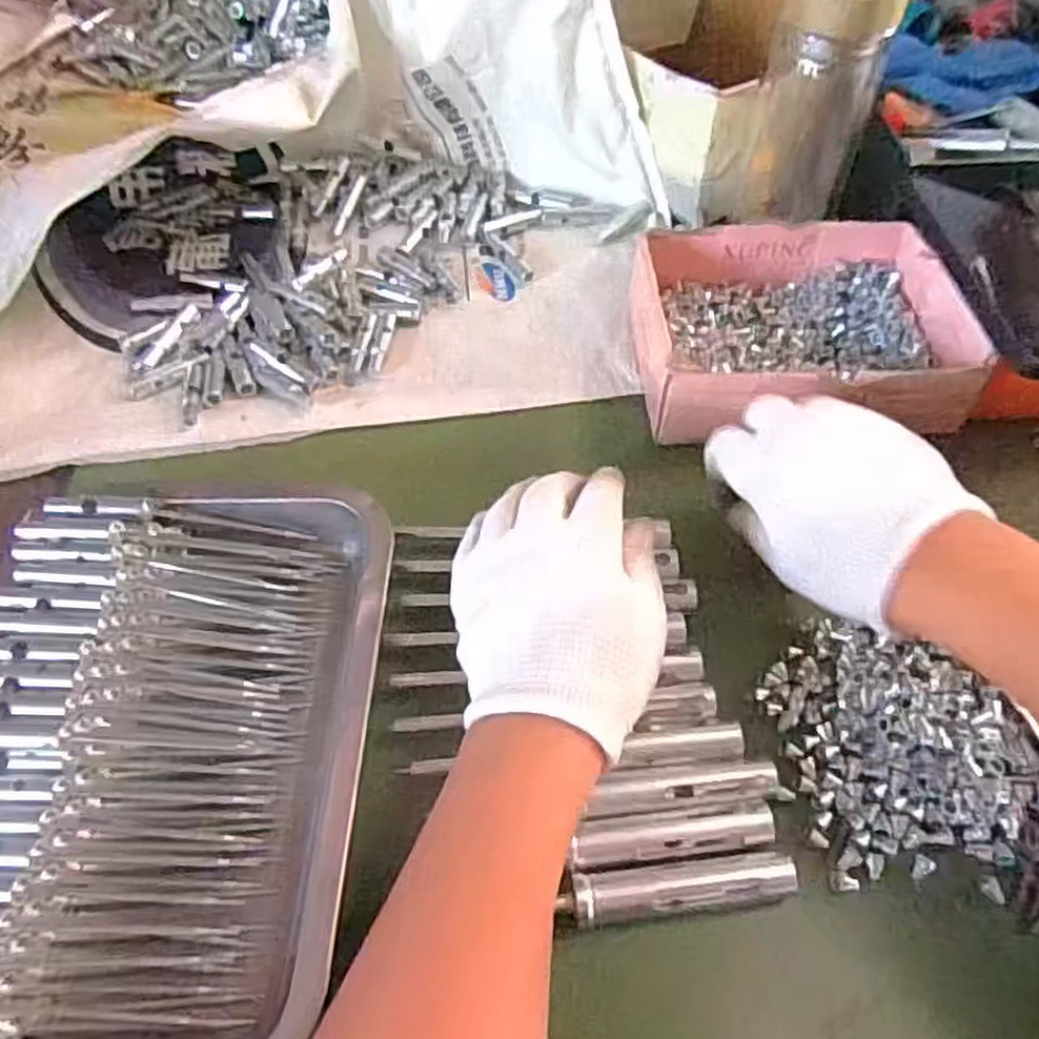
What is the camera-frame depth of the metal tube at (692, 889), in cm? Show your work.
Edge pixels: (557, 904), (797, 875)
Real span parallel to the image plane ≈ 9.5 cm
Span in pixels = √((797 − 557)² + (904 − 875)²) = 242 px
Focal length ≈ 790 px
Depth = focal length × real span ÷ span in pixels = 790 × 9.5 ÷ 242 = 31.0 cm
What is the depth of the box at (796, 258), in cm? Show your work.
Edge pixels: (634, 356), (991, 342)
Real span parallel to the image plane ≈ 21.1 cm
Span in pixels = √((991 − 634)² + (356 − 342)²) = 357 px
Depth = focal length × real span ÷ span in pixels = 790 × 21.1 ÷ 357 = 46.7 cm
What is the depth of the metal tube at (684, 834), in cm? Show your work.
Edge pixels: (570, 851), (775, 824)
Real span parallel to the image plane ≈ 8.5 cm
Span in pixels = √((775 − 570)² + (851 − 824)²) = 207 px
Depth = focal length × real span ÷ span in pixels = 790 × 8.5 ÷ 207 = 32.4 cm
